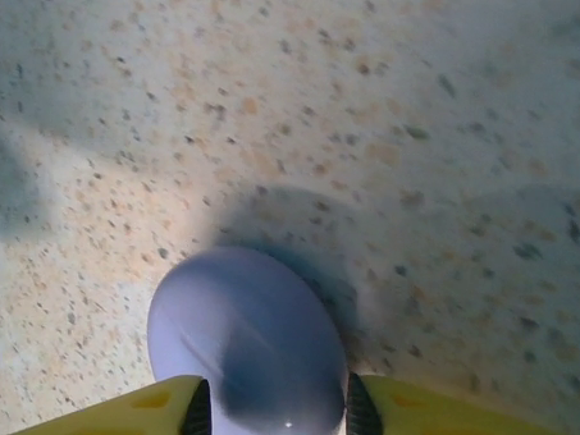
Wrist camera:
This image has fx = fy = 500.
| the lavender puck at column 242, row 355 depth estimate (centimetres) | 9.2 |
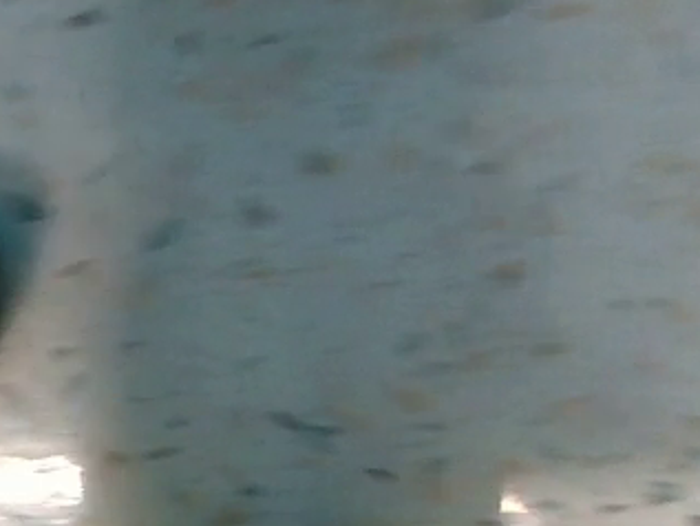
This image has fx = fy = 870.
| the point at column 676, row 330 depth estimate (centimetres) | 8.5 |
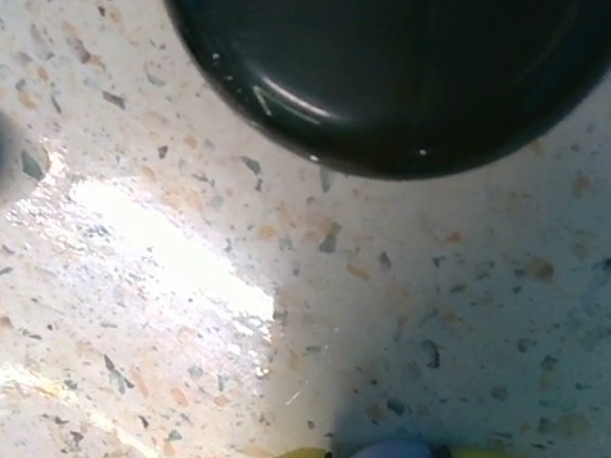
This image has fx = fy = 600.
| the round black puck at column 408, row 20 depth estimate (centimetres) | 5.4 |
